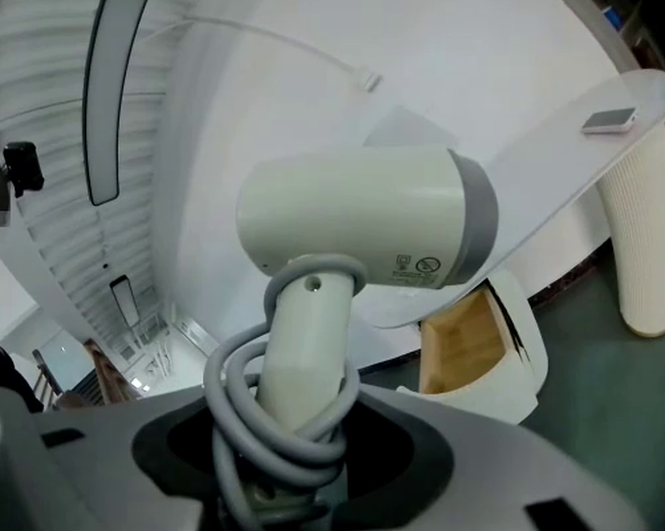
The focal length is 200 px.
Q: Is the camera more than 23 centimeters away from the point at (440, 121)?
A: yes
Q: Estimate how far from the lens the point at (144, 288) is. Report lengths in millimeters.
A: Roughly 2032 millimeters from the viewpoint.
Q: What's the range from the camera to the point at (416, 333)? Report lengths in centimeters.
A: 118.4 centimeters.
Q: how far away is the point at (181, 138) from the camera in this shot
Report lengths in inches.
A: Looks like 40.7 inches.
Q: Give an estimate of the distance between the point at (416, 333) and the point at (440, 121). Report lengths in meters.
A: I'd say 1.112 meters.
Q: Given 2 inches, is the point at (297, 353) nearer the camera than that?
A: no
